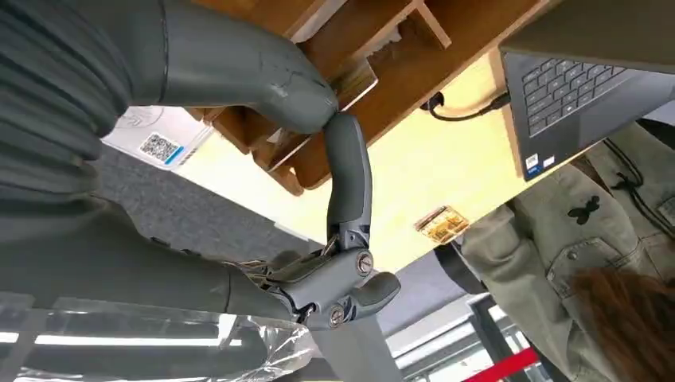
1. depth check: the surface at (x=564, y=126) vs the surface at (x=558, y=355), which is farther
Use a full sentence.
Out of the surface at (x=564, y=126) and the surface at (x=558, y=355), the one further from the camera is the surface at (x=558, y=355).
2. Which one is deeper in the image, the surface at (x=548, y=141) or the surface at (x=160, y=224)? Use a full sentence.
Checking the surface at (x=160, y=224) against the surface at (x=548, y=141), the farther from the camera turns out to be the surface at (x=160, y=224).
3. More than 0.33m between the camera and the surface at (x=392, y=202)?
Yes
4. Could you check if the surface at (x=255, y=131) is closer to the camera than 0.39m?
Yes
5. please estimate depth for the surface at (x=561, y=120)
Measure in m. Round it. Use a full sentence.
From the lens, the surface at (x=561, y=120) is about 0.42m away.
